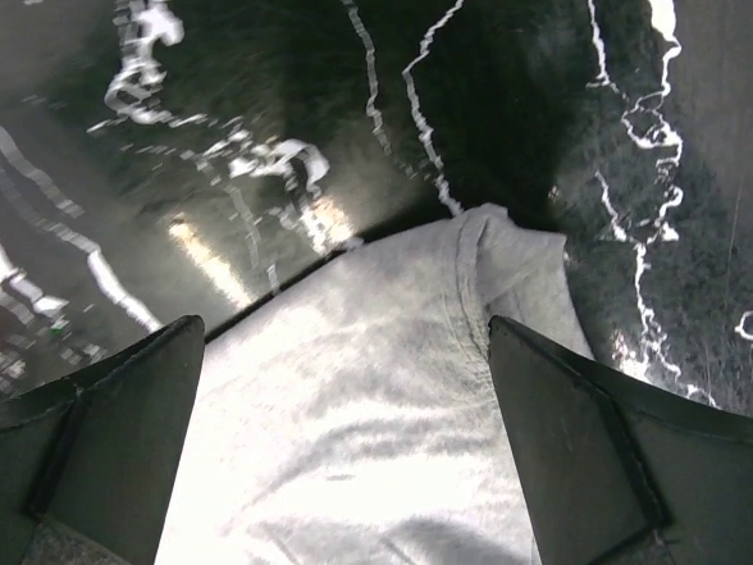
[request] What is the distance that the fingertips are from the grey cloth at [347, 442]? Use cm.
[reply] 8.7 cm
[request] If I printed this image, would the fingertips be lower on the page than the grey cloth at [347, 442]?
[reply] no
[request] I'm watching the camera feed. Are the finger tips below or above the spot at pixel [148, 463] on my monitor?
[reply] above
